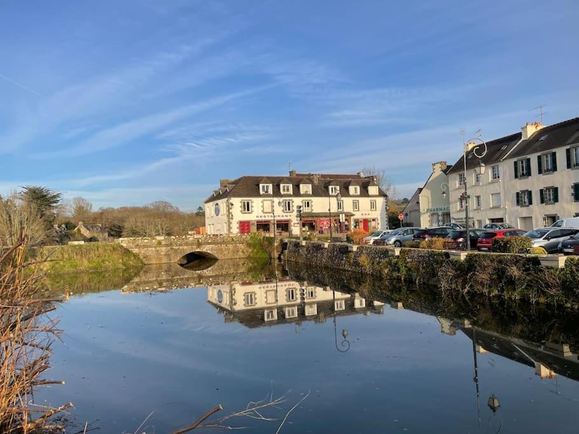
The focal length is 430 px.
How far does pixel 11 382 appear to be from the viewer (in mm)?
4988

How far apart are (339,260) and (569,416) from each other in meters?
20.3

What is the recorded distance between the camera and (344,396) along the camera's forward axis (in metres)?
6.99

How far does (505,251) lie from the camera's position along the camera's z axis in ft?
50.3

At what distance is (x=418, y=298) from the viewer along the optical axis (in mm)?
15273

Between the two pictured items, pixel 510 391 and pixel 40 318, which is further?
pixel 40 318

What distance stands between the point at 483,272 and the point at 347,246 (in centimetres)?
1138

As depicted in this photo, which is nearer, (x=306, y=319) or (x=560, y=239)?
(x=306, y=319)

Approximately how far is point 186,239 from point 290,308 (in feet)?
76.8

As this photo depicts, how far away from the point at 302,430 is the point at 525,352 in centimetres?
543

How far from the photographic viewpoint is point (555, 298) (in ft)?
39.3

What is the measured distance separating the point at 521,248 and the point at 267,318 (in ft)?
29.5

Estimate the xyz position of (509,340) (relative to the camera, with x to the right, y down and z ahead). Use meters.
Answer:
(4.91, 2.77, 9.66)

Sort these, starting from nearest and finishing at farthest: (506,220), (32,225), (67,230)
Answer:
(32,225) < (506,220) < (67,230)

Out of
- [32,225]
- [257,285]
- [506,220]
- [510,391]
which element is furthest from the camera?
[506,220]

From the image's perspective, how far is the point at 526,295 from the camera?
13.0 metres

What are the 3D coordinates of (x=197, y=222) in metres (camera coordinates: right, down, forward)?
(-13.28, 0.83, 62.72)

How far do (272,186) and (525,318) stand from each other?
34.5 m

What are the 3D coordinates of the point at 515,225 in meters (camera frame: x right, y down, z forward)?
(16.47, 0.65, 31.47)

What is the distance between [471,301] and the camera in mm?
13922

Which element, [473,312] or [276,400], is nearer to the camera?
[276,400]

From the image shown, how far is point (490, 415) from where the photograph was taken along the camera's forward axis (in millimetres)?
6023

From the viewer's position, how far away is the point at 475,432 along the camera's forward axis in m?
5.54
